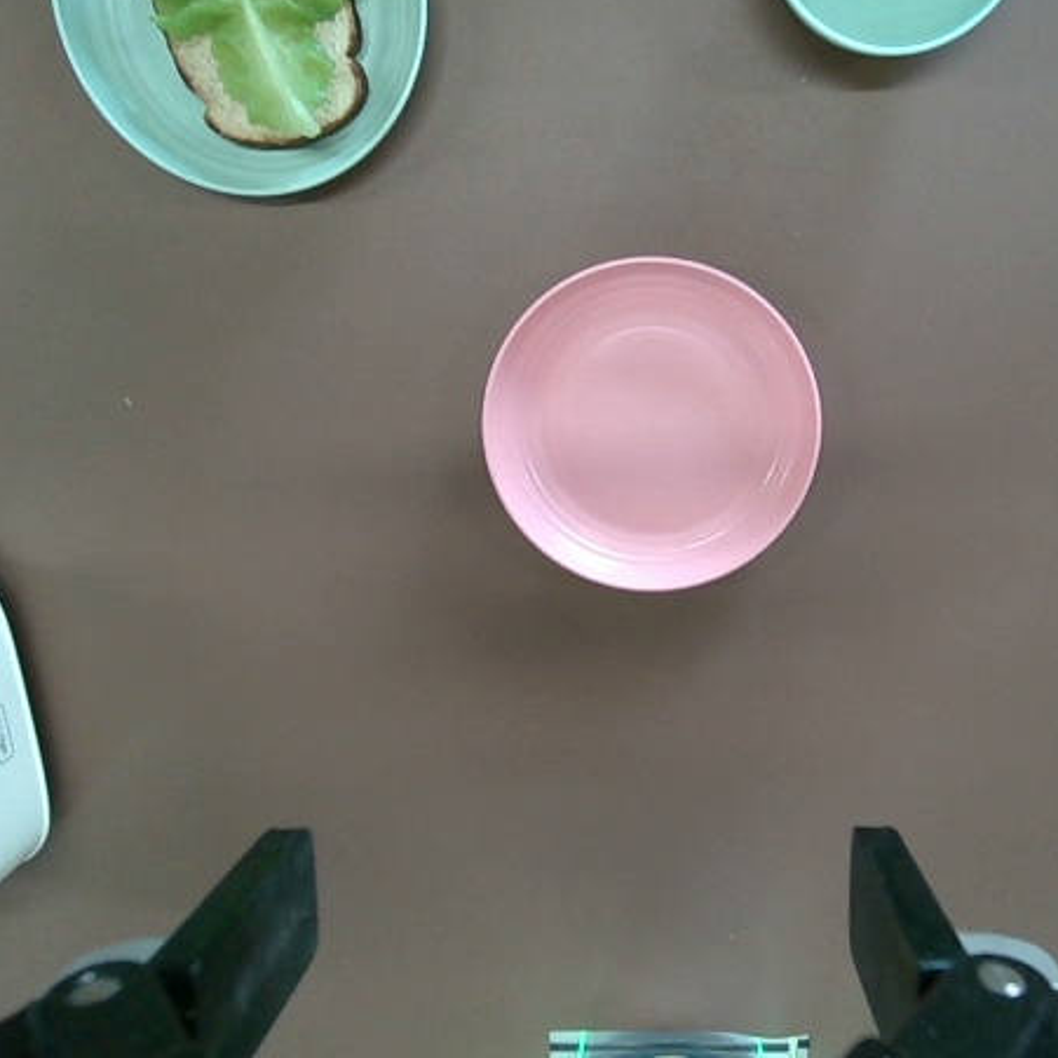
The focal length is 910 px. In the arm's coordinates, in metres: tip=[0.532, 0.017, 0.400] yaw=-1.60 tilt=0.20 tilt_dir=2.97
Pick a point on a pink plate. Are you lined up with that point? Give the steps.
Pink plate: at (653, 423)
Spot straight below the gripper: (644, 418)
Error right in the picture ≈ 0.005 m
Error up in the picture ≈ -0.003 m
Picture right, in the arm's axes = (cos(yaw), sin(yaw)) = (cos(-1.60), sin(-1.60)) = (-0.029, -1.000)
Picture up, in the arm's axes = (-sin(yaw), cos(yaw)) = (1.000, -0.029)
Move = error right × picture right + error up × picture up = 0.005 × (-0.029, -1.000) + (-0.003) × (1.000, -0.029) = (-0.003, -0.005) m
New position = tip + move = (0.532, 0.017) + (-0.003, -0.005) = (0.529, 0.012) m
Length of the move = √((-0.003)² + (-0.005)²) = 0.006 m
Lined up (within 0.02 m)? 0.006 < 0.02, so yes
